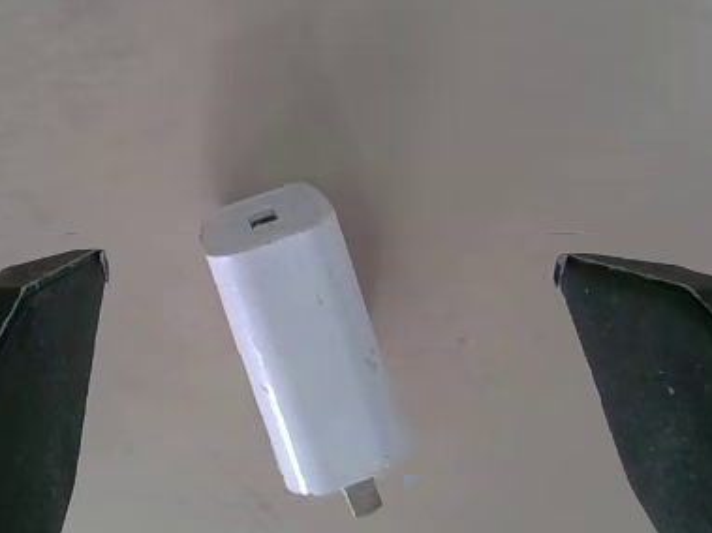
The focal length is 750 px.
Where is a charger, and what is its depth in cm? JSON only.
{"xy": [301, 338], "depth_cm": 13.5}
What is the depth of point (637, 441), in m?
0.085
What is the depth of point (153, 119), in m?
0.147
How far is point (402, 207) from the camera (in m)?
0.157
